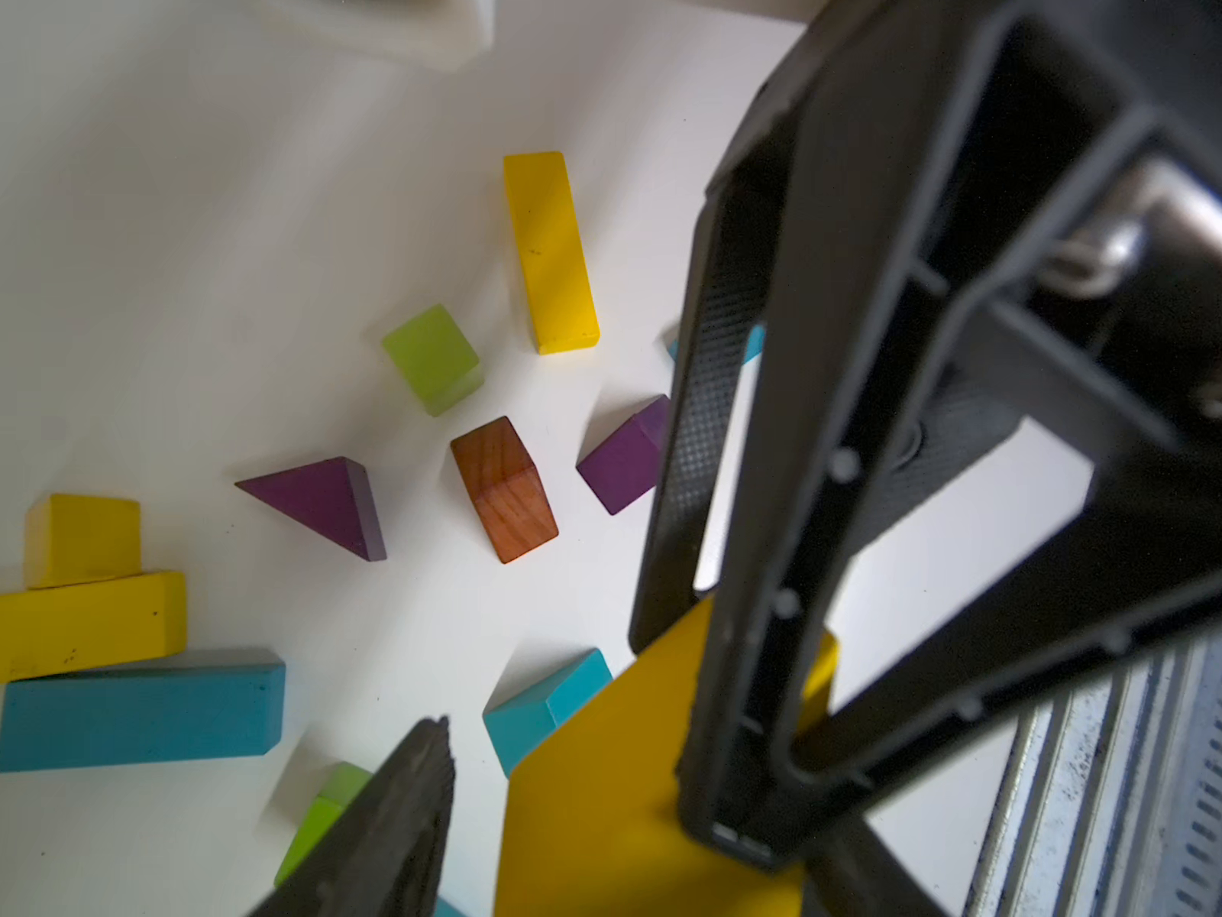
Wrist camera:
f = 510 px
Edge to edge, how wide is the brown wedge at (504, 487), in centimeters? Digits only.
2.9

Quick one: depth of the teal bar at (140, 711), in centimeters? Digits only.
19.3

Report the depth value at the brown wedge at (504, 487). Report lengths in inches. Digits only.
8.3

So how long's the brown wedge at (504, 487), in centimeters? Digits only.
5.7

